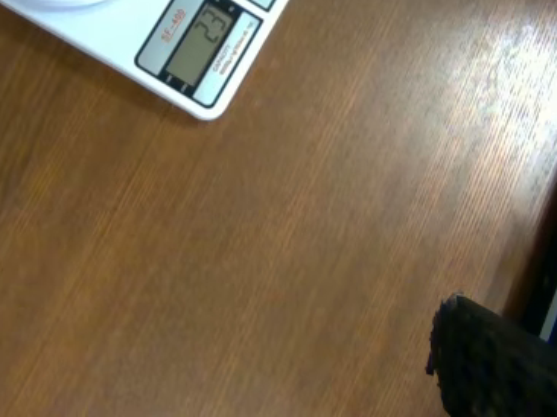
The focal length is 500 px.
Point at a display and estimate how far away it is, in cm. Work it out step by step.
Location: (212, 23)
Opposite edges: (180, 78), (220, 11)
Apparent size = sqrt((220 - 180)^2 + (78 - 11)^2) = 78 px
Actual size ≈ 4.9 cm
Distance = focal length * actual size / apparent size = 500 * 4.9 / 78 = 31.4 cm
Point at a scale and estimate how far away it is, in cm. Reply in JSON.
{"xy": [168, 0], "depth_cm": 30.3}
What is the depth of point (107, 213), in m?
0.305
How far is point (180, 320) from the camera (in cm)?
29.8
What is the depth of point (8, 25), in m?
0.319
